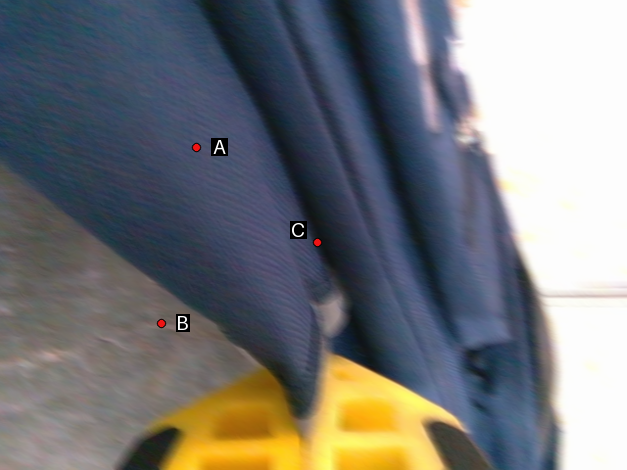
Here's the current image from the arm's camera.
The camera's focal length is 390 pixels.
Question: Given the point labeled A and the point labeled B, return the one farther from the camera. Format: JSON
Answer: {"value": "point labeled B"}

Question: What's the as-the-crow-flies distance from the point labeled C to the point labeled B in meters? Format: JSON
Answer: {"value_m": 0.082}

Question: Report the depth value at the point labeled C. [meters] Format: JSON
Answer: {"value_m": 0.094}

